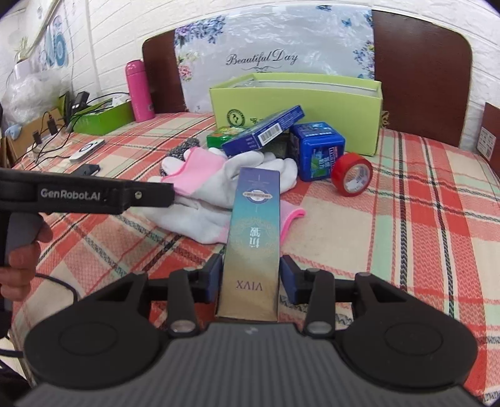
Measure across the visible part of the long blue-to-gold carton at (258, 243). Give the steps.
True size ~ 3.1 cm
Edge pixels: (227, 241), (279, 245)
Size in pixels = sqrt((279 - 227)**2 + (245 - 241)**2) = 52 px
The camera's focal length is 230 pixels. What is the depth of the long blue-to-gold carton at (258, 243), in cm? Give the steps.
Depth = focal length * true size / size in pixels = 230 * 3.1 / 52 = 13.7 cm
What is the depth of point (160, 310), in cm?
15.1
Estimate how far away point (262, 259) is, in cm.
12.9
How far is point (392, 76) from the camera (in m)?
0.327
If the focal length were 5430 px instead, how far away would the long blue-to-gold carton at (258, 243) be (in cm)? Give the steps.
Depth = focal length * true size / size in pixels = 5430 * 3.1 / 52 = 323.7 cm
